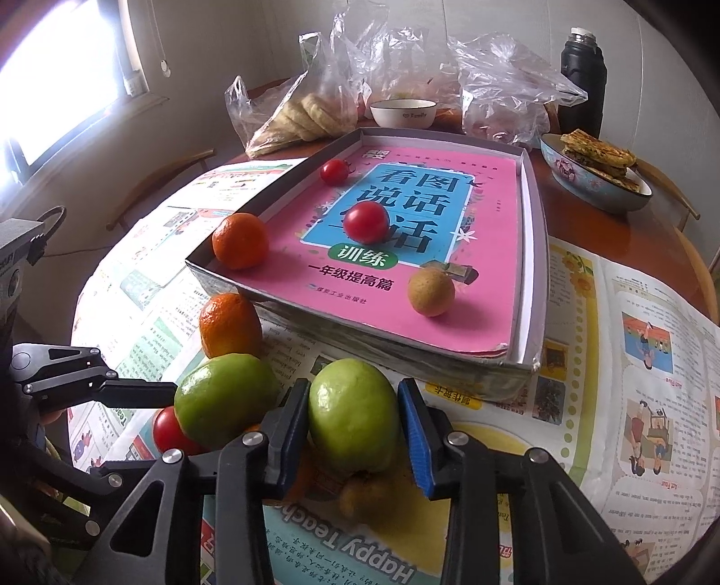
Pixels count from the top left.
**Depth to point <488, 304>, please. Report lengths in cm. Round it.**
15 centimeters

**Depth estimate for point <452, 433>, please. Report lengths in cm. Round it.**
8 centimeters

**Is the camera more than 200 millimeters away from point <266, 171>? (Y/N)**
Y

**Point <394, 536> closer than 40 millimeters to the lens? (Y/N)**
N

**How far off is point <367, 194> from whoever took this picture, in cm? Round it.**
24 centimeters

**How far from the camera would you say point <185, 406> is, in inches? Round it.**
4 inches

